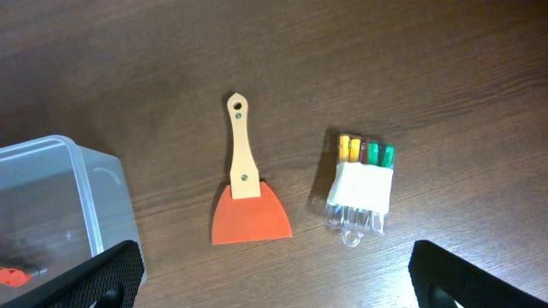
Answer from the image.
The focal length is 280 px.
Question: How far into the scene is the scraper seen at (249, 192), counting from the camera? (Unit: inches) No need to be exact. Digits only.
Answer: 13

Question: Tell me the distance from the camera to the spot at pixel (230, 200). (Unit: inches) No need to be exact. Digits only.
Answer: 13

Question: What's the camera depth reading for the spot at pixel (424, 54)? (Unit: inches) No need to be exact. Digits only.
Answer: 14

